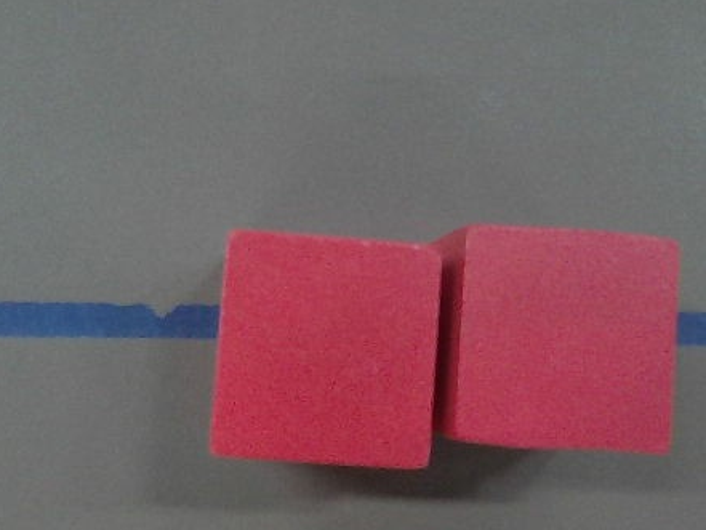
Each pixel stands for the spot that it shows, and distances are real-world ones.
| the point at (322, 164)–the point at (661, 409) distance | 11.3 cm |
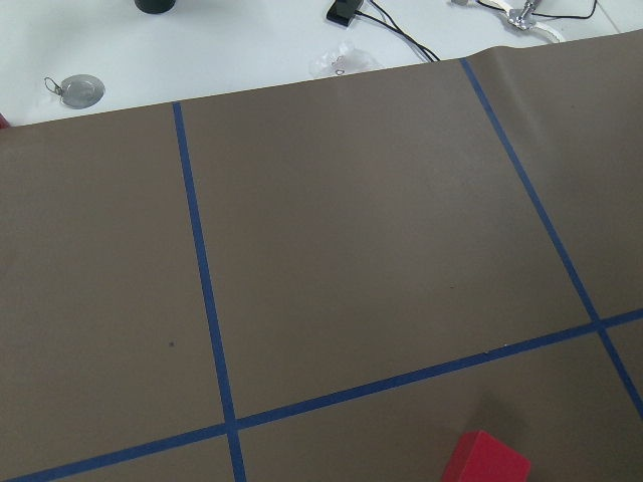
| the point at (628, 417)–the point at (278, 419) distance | 35.5 cm |
